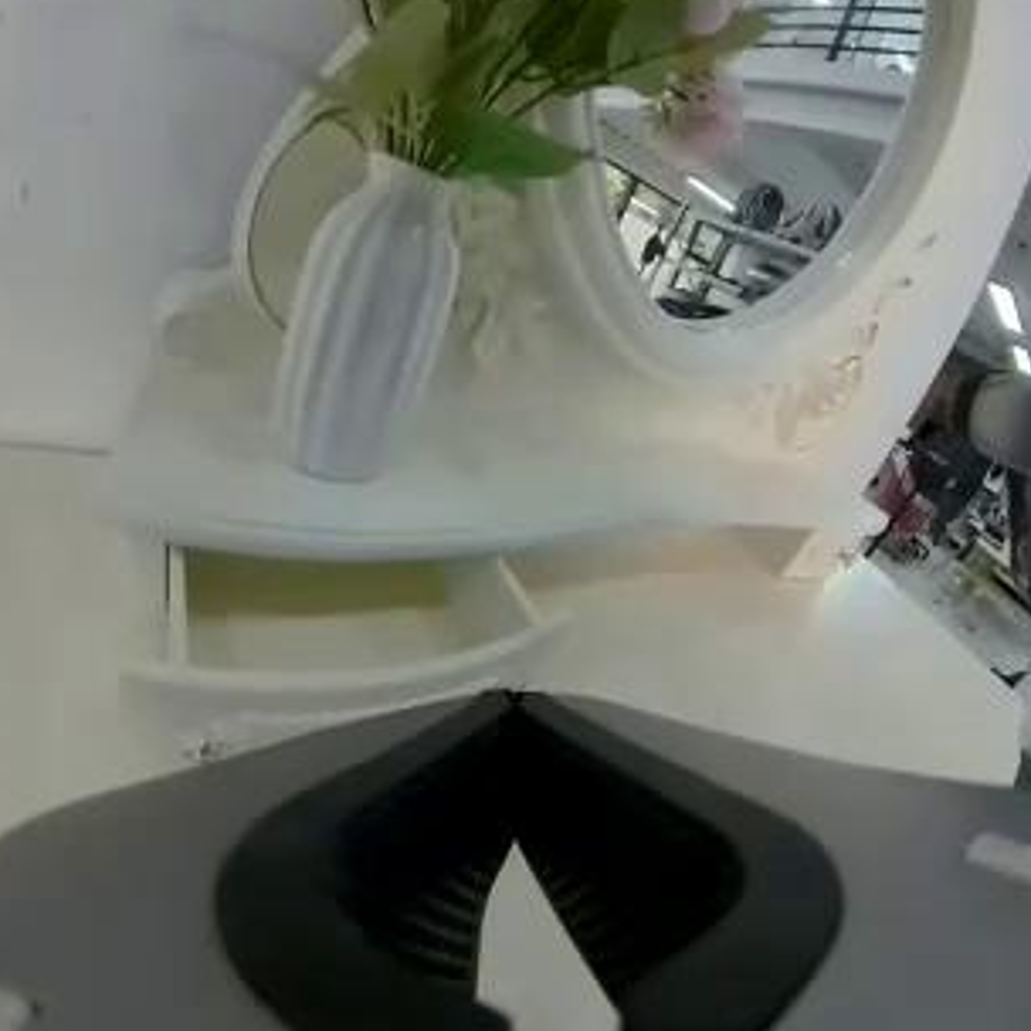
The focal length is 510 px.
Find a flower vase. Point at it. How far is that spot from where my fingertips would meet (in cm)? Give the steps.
Where the fingertips would meet: pixel (541, 691), depth ≈ 11.0 cm
Flower vase: pixel (374, 293), depth ≈ 17.0 cm
Forward = object depth - fingertip depth = 17.0 - 11.0 = 6.0 cm
Right of the fingertips ≈ -5.4 cm
Down from the fingertips ≈ -11.0 cm
Straight-line distance = sqrt(forward^2 + right^2 + down^2) = sqrt(6.0^2 + (-5.4)^2 + (-11.0)^2) = 13.6 cm
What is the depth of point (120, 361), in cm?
25.0
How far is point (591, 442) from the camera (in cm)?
37.1
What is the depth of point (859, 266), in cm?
45.8
